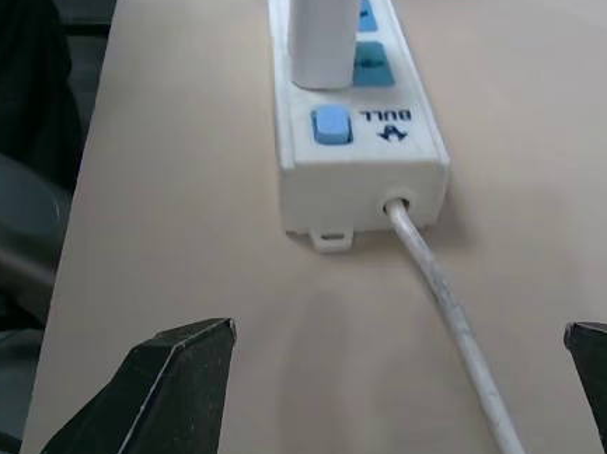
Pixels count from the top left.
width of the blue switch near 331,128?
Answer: 1.2 cm
